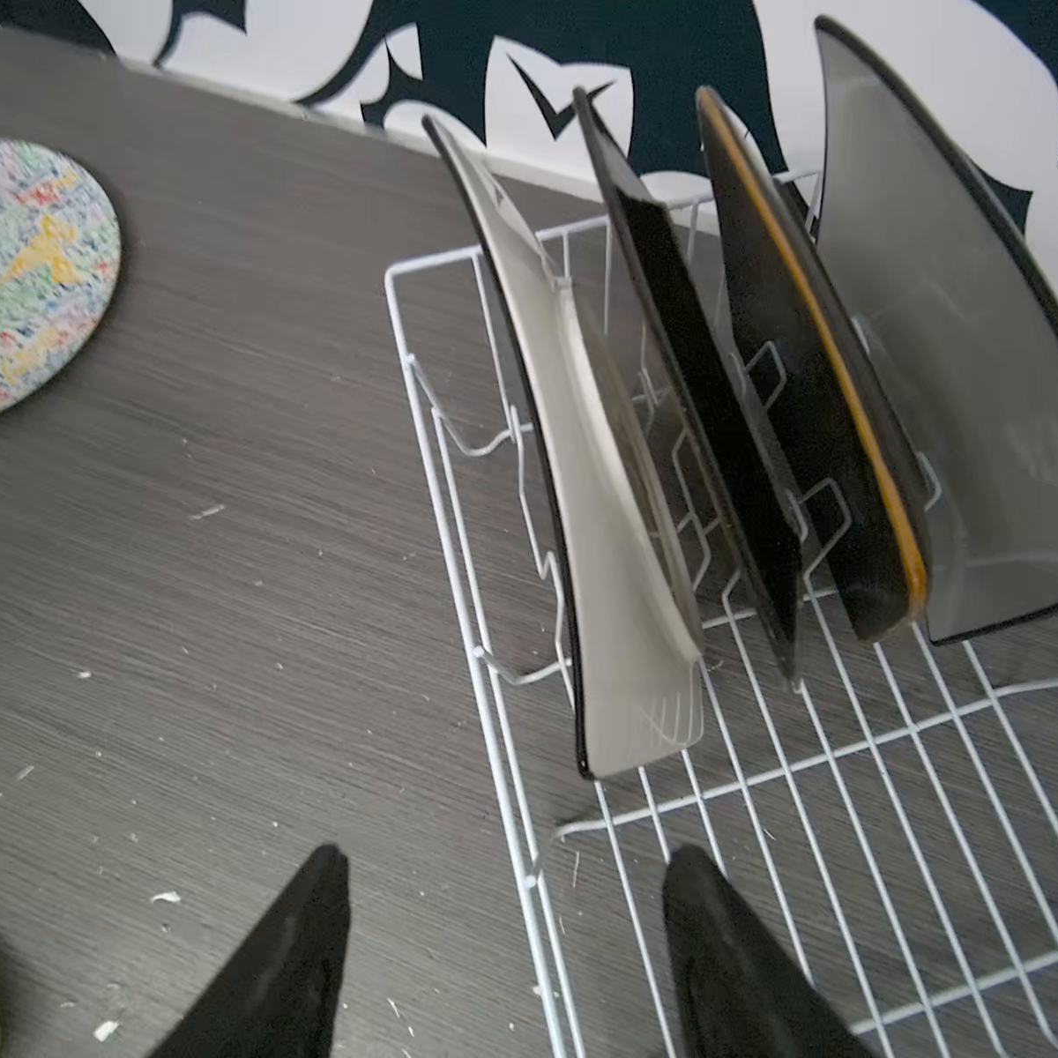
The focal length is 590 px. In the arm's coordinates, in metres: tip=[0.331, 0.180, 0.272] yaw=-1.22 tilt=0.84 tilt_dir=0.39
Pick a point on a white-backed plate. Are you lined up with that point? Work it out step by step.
White-backed plate: pixel (608, 549)
Where the gripper would land if lowered straight down: (524, 811)
Gap right in the picture ≈ 0.028 m
Gap up in the picture ≈ 0.071 m
Picture right, in the arm's axes = (cos(yaw), sin(yaw)) = (cos(-1.22), sin(-1.22)) = (0.344, -0.939)
Picture up, in the arm's axes = (-sin(yaw), cos(yaw)) = (0.939, 0.344)
Move = gap right · picture right + gap up · picture up = 0.028 · (0.344, -0.939) + 0.071 · (0.939, 0.344) = (0.076, -0.002) m
Goal = tip + move = (0.331, 0.180) + (0.076, -0.002) = (0.407, 0.178) m
Length of the move = √(0.076² + (-0.002)²) = 0.076 m
Lined up (within 0.02 m)? 0.076 ≥ 0.02, so no
